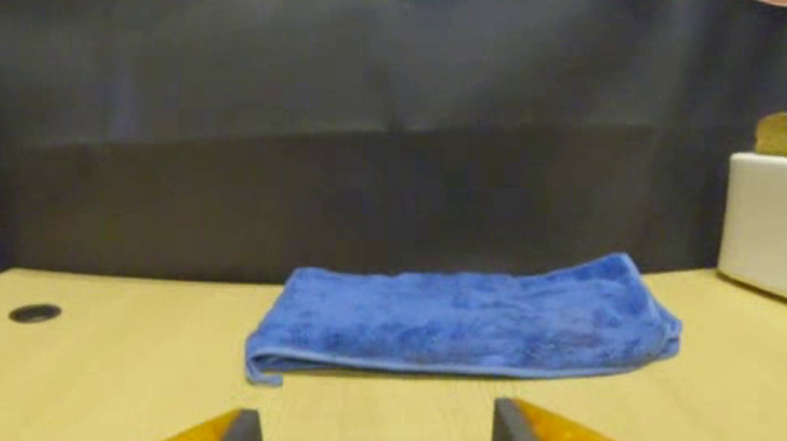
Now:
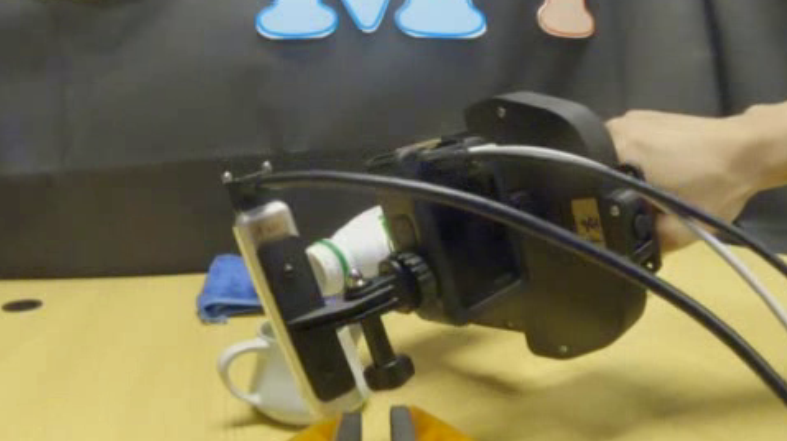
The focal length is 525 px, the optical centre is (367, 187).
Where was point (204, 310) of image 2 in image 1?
[255, 358]
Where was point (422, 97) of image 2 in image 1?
[596, 66]
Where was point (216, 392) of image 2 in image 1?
out of view
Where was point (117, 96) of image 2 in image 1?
[177, 48]
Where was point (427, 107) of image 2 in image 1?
[603, 80]
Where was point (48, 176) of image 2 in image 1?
[87, 150]
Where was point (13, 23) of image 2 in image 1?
out of view
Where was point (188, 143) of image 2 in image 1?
[268, 113]
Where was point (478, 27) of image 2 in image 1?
out of view
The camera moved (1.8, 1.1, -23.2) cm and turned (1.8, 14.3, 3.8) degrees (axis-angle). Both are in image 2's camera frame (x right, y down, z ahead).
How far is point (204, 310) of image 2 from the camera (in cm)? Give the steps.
In image 1: (255, 358)
Lens distortion: too large to triangulate
Depth: about 57.4 cm
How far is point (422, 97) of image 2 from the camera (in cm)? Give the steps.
In image 1: (596, 66)
Lens distortion: too large to triangulate
Depth: about 82.3 cm
